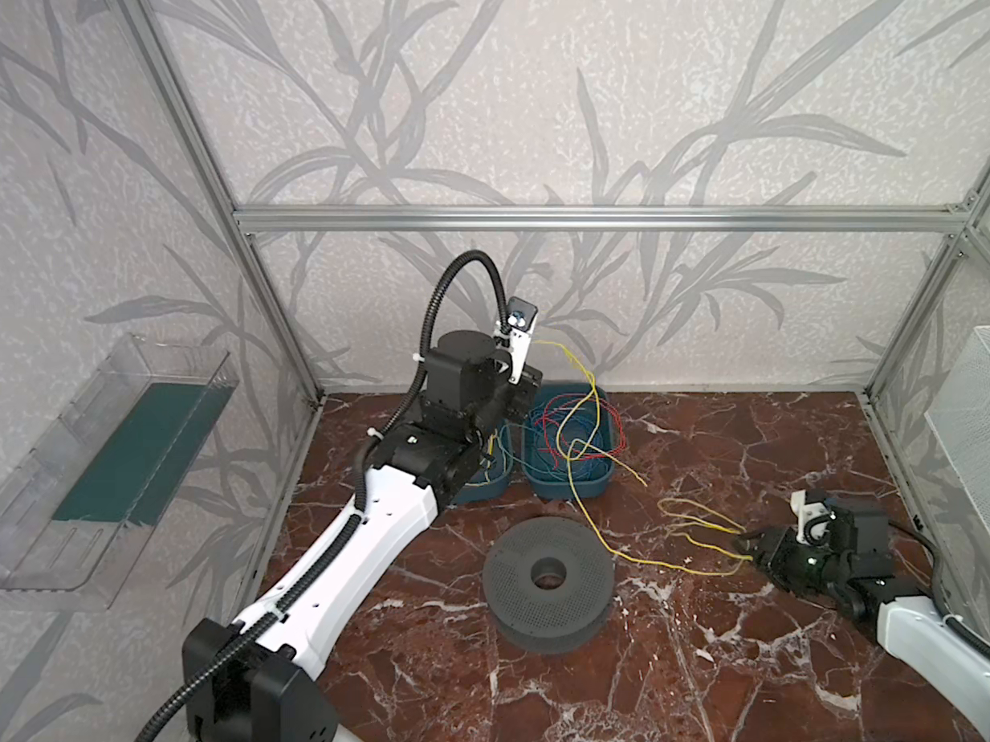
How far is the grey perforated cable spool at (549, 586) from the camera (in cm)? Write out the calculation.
Actual size: about 19.1 cm
Edges: (485, 586), (613, 586)
Size in pixels = 613 - 485 = 128 px
Focal length: about 590 px
Depth = focal length * actual size / size in pixels = 590 * 19.1 / 128 = 88.0 cm
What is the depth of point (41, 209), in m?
0.640
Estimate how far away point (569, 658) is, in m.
0.877
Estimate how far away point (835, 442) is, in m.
1.156
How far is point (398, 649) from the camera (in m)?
0.893
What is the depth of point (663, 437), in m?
1.158
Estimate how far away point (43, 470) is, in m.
0.641
